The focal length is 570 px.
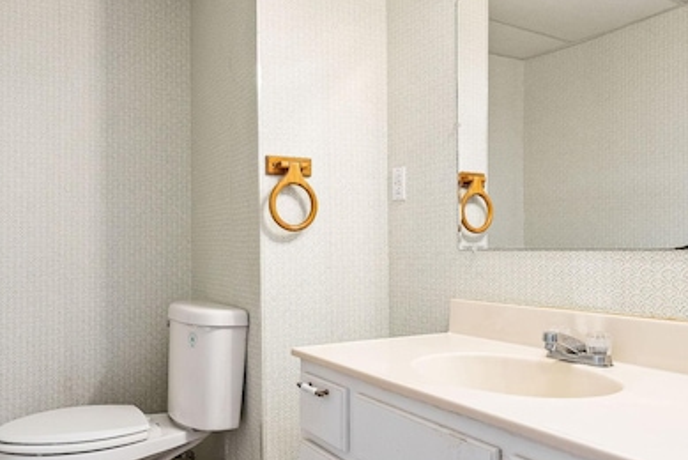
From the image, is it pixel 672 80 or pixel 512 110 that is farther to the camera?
pixel 512 110

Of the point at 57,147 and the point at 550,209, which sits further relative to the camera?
the point at 57,147

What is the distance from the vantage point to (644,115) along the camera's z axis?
51.6 inches

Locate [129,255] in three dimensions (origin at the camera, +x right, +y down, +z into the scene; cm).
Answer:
(-88, 11, 231)

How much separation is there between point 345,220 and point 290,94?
0.45 meters

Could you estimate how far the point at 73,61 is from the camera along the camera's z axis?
2.24m

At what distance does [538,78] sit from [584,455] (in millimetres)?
1065

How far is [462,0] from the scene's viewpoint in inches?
69.5

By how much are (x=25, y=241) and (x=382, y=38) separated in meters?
1.53

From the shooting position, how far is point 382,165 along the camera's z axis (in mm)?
2043

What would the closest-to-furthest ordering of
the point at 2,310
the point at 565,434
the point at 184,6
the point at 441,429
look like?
the point at 565,434 < the point at 441,429 < the point at 2,310 < the point at 184,6

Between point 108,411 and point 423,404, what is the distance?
1.32 meters

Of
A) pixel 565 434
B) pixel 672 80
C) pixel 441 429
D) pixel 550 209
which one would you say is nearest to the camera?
pixel 565 434

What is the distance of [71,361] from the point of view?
7.16ft

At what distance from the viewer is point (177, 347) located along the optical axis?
197 centimetres

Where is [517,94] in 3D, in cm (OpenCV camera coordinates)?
(47, -37, 160)

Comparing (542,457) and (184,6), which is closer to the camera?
(542,457)

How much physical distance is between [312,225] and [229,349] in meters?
0.49

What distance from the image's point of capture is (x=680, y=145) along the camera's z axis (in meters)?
1.24

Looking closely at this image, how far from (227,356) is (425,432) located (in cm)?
96

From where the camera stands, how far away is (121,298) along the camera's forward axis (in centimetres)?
229

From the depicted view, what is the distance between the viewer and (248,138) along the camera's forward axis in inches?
74.0

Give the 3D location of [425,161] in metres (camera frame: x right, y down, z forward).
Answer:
(0.26, -0.22, 1.89)
